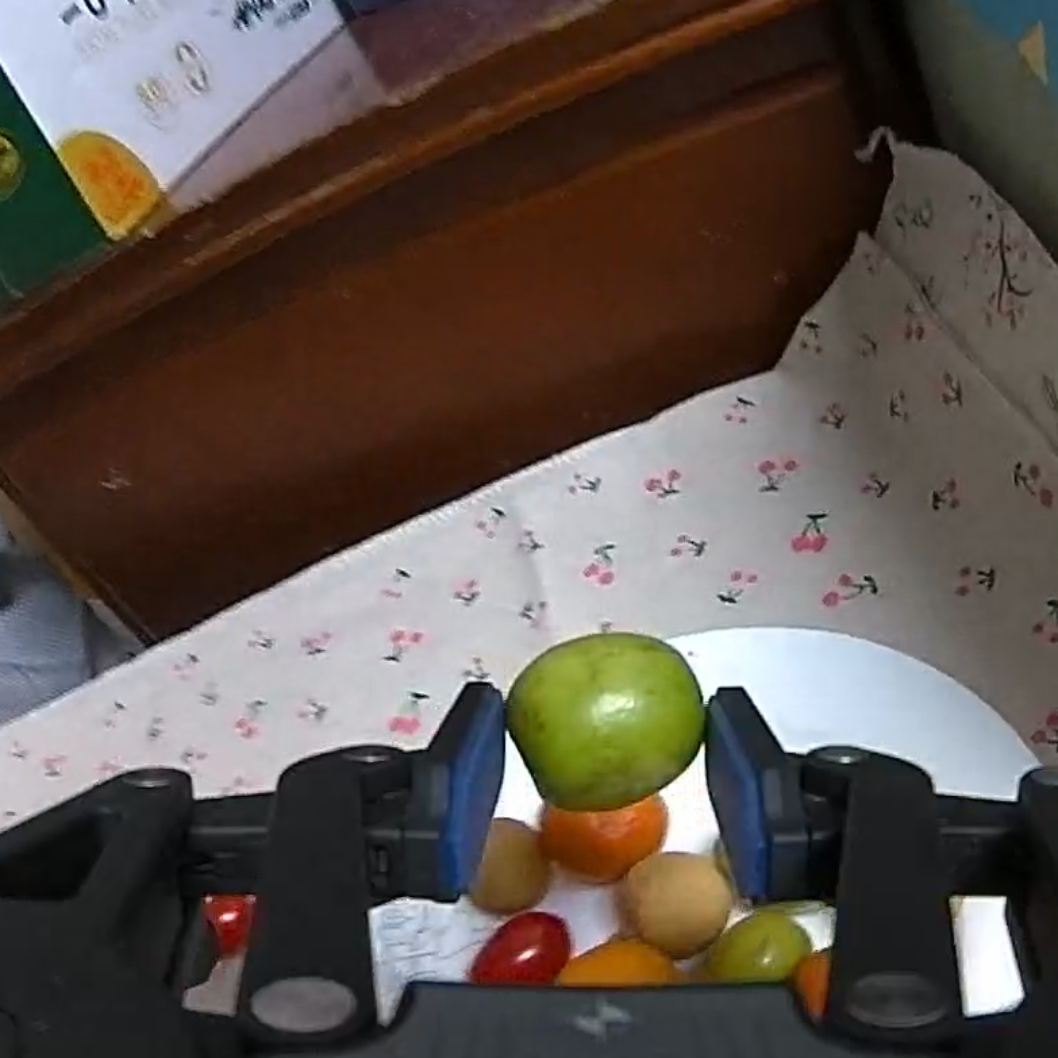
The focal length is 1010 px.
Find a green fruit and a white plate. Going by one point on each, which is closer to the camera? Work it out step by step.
Green fruit: at (608, 712), depth ≈ 13.7 cm
White plate: at (826, 688), depth ≈ 27.4 cm
Depths: 13.7 < 27.4
Answer: green fruit
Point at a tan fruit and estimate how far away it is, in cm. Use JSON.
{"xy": [676, 901], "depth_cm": 22.6}
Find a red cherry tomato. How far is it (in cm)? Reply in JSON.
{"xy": [533, 945], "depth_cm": 23.7}
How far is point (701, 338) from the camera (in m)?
0.410
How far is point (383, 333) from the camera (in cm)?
40.3
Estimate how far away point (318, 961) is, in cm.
6.1
